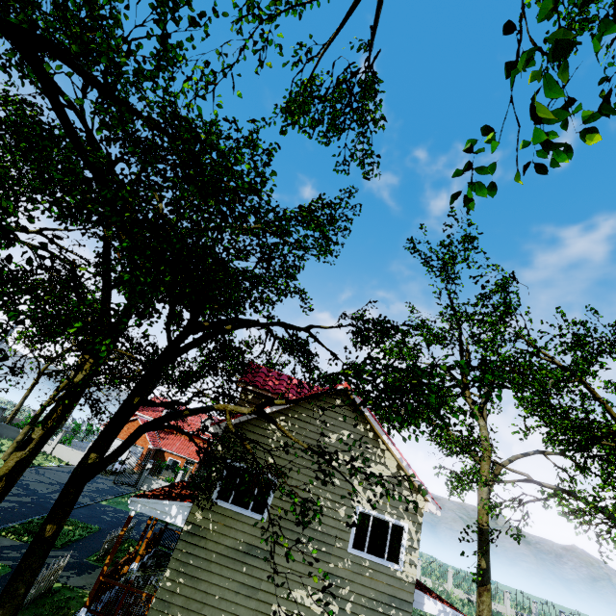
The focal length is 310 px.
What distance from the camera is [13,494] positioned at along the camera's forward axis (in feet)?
59.0

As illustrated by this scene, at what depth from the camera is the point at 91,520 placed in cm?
1806

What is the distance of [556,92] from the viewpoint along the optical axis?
2.45m

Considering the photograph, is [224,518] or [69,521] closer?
[224,518]

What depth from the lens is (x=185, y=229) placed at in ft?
30.1

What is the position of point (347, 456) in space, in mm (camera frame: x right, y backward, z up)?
(1540, -11875, -5733)

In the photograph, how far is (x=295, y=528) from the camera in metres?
10.6

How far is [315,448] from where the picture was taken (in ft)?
38.8

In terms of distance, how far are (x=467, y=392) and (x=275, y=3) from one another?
34.5 m

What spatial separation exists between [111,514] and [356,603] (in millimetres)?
18104

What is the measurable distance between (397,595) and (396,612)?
445 mm

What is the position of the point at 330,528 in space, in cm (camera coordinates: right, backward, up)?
(79, -1079, -774)

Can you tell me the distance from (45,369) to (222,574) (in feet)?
137

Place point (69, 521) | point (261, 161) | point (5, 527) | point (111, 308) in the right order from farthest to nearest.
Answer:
point (69, 521)
point (5, 527)
point (261, 161)
point (111, 308)

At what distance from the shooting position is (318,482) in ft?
37.2

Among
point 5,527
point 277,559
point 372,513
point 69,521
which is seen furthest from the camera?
point 69,521

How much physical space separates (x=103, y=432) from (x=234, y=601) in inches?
282

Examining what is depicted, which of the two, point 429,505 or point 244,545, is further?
point 429,505

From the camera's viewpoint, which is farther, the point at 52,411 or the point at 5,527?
the point at 5,527

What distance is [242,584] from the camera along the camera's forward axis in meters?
9.79

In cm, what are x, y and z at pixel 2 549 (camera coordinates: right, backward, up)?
(-1194, -1203, -942)

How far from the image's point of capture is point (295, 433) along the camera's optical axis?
11953 mm

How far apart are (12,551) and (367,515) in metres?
13.9
